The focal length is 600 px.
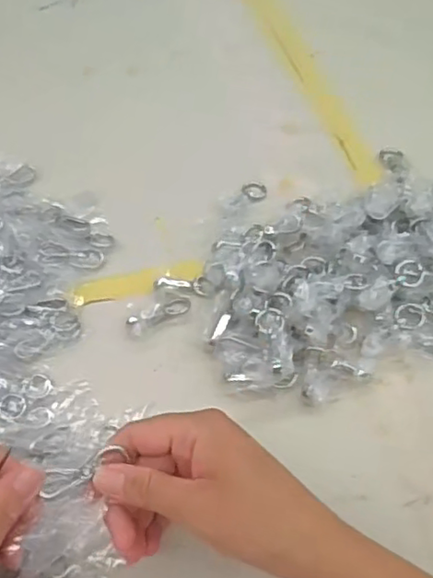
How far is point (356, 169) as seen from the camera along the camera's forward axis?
611mm

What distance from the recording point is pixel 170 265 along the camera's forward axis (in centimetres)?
54.2

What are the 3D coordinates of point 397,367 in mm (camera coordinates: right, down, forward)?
(144, 64, 492)

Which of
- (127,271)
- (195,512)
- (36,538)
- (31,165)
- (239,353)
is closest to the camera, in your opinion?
(195,512)

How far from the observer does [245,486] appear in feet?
1.081

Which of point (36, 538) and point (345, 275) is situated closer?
point (36, 538)

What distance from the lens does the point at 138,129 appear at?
2.161ft

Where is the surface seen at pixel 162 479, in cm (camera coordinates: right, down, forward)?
(-3.1, 11.0, 34.0)

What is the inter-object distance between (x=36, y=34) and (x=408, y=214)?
1.664 feet

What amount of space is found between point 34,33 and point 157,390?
513 mm

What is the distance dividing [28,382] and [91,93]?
1.245 ft

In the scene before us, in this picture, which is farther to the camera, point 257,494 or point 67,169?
point 67,169

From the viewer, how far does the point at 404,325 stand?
0.494 metres

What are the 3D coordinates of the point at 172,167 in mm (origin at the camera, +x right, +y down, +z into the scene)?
(-46, -123, 620)

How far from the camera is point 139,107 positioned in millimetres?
686

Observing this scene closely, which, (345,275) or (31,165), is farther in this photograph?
(31,165)

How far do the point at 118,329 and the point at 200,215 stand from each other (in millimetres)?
143

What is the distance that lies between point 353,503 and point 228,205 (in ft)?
0.931

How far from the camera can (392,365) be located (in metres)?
0.492

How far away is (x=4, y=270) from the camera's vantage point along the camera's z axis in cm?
50.5

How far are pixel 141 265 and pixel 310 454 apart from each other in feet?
0.720

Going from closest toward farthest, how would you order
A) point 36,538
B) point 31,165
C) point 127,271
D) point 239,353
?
1. point 36,538
2. point 239,353
3. point 127,271
4. point 31,165

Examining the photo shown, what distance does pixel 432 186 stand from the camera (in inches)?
22.84
